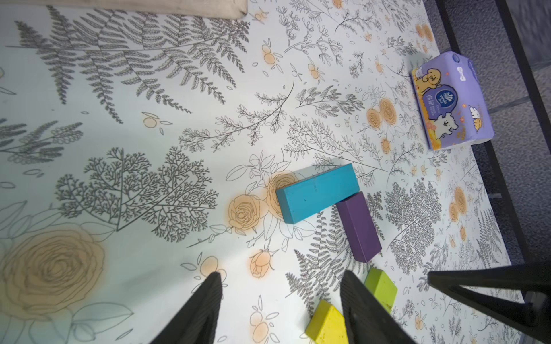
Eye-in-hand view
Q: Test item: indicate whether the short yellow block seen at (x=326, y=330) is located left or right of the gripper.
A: Right
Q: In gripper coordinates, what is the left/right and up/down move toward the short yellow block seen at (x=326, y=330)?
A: 3.8 centimeters right, 8.8 centimeters down
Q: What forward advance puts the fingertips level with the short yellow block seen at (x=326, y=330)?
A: 2.2 centimeters
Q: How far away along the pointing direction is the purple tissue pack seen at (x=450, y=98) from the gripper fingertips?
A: 24.6 centimeters
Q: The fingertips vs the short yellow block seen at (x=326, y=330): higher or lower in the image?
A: Higher
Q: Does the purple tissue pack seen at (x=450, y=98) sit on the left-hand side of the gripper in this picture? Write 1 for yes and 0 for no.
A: 0
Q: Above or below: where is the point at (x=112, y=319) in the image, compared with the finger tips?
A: Below
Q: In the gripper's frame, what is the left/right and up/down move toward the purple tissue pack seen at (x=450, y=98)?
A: 26.2 centimeters right, 4.8 centimeters up
